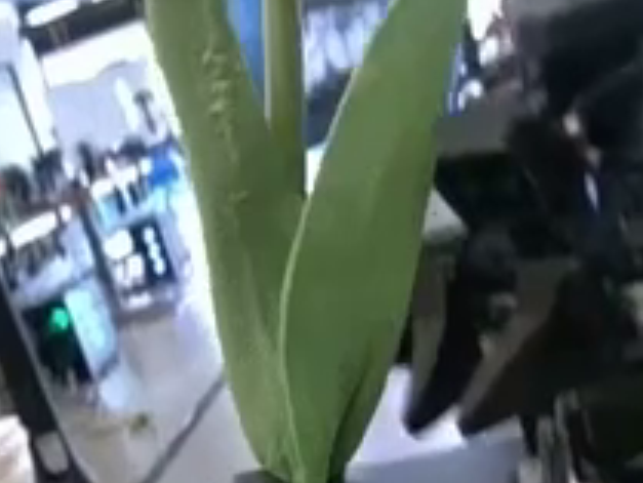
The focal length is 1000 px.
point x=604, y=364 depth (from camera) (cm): 41.4
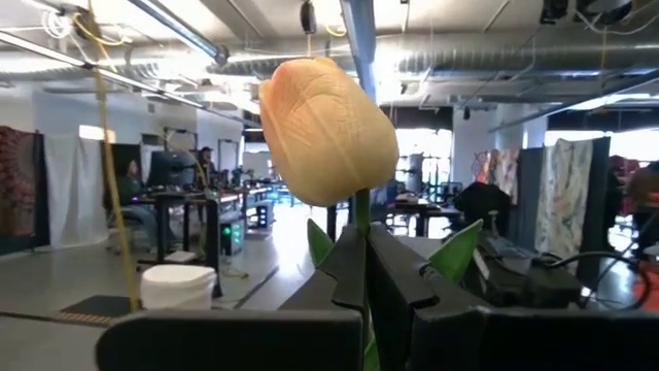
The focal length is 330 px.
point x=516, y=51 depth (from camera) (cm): 373.9
